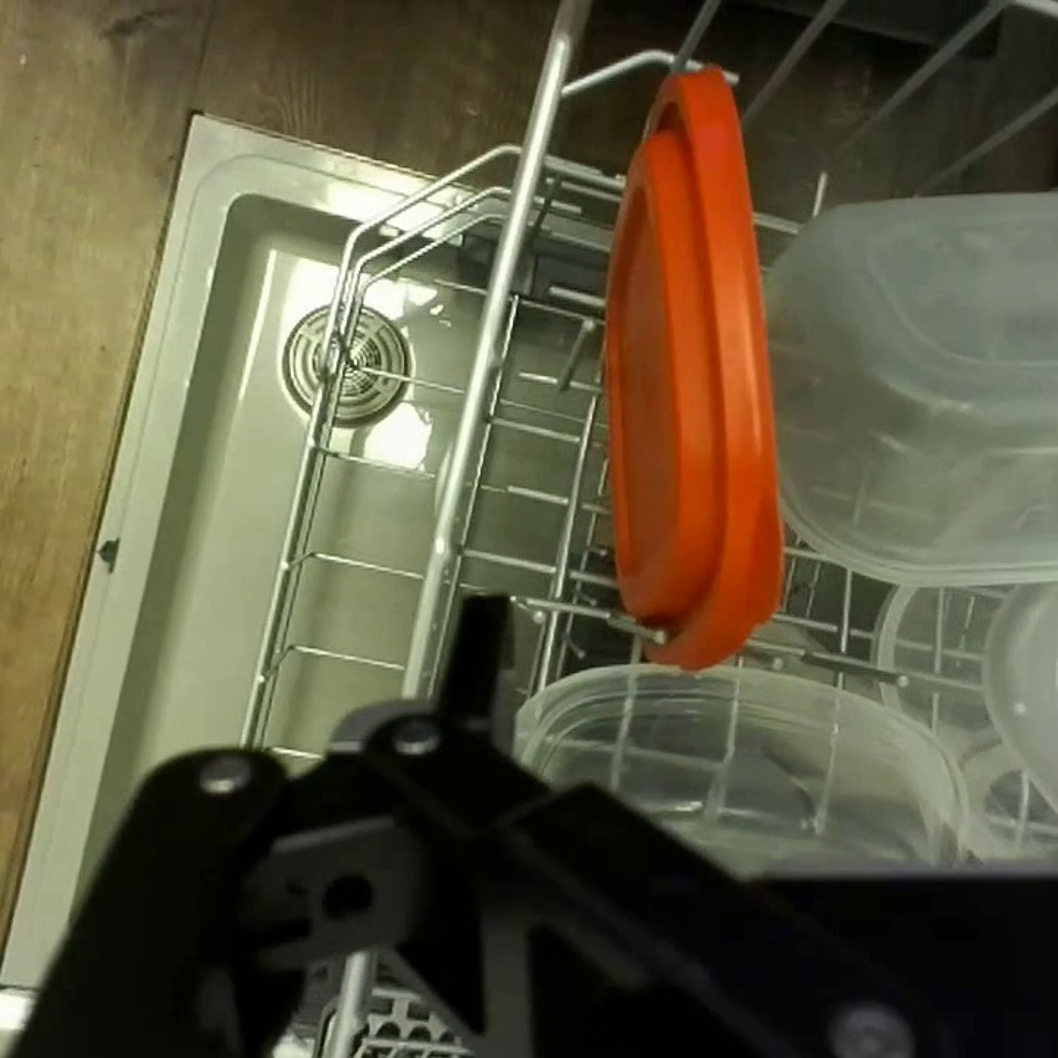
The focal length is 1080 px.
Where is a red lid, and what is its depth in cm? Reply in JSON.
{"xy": [692, 384], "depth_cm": 25.3}
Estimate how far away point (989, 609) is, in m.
0.343
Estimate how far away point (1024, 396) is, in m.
0.305
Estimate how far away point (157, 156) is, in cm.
89.1
